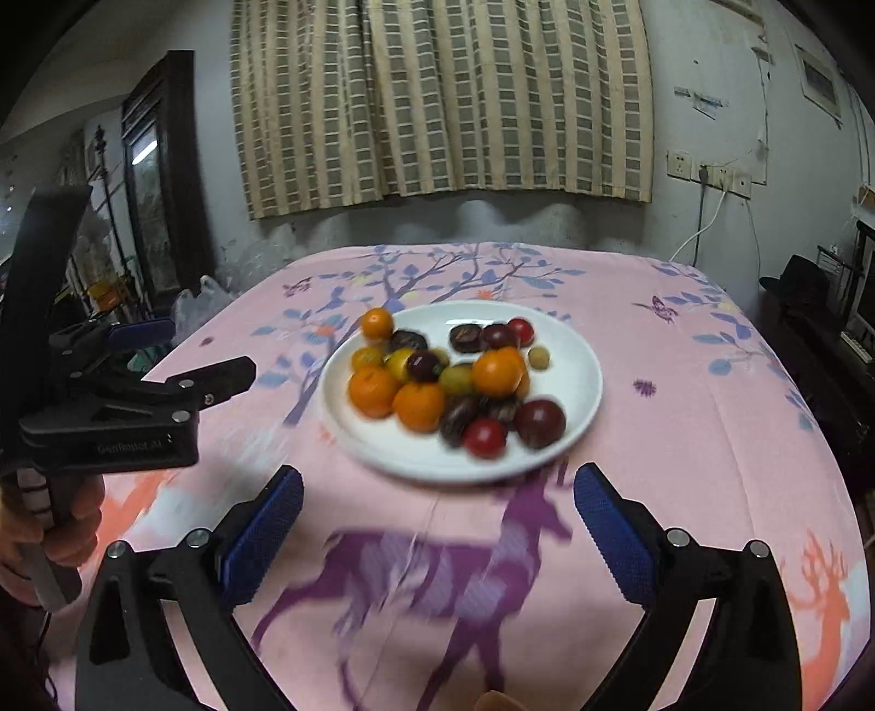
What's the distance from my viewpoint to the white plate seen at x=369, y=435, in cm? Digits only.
27.1
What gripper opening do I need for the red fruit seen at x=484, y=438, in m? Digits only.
0.030
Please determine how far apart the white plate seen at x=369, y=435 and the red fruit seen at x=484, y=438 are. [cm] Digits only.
9.9
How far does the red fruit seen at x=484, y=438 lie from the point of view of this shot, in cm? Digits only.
22.9
